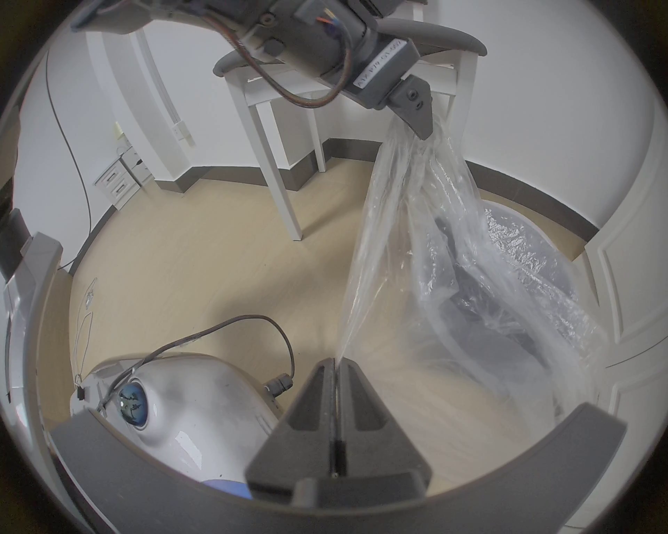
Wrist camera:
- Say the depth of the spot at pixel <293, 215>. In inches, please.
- ~17.3 in.
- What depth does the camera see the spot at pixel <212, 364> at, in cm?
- ~14.1 cm.
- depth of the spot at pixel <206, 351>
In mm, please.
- ~364 mm.
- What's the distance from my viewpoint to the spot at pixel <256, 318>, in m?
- ~0.396 m.
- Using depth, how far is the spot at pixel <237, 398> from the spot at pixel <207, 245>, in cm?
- ~60.8 cm.
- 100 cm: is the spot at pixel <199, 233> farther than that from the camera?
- No.
